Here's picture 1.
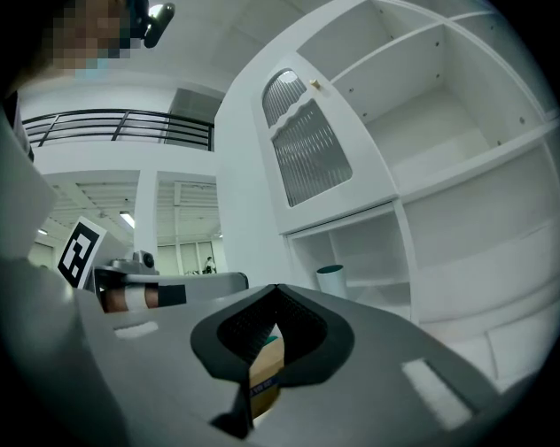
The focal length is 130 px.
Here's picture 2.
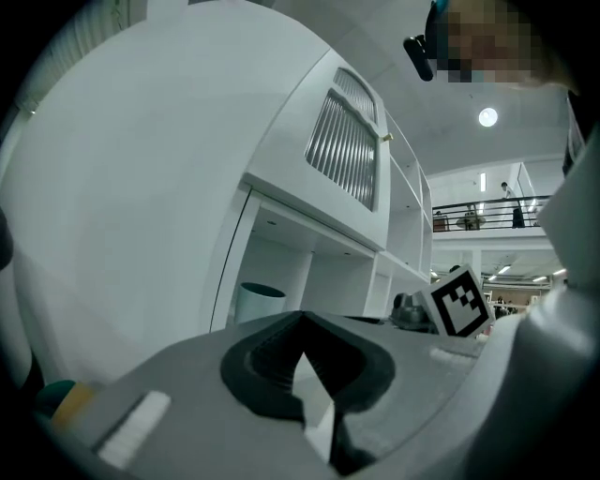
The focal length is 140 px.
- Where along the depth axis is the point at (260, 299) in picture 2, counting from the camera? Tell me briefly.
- 7.4 inches.
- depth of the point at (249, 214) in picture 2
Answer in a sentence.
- The point at (249, 214) in picture 2 sits about 5.9 inches away.
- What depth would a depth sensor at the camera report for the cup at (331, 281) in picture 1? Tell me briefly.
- 12.6 inches, roughly.
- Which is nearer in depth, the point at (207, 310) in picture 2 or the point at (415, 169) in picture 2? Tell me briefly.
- Going with the point at (207, 310) in picture 2.
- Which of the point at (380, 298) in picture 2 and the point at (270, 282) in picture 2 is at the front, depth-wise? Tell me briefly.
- The point at (270, 282) in picture 2.
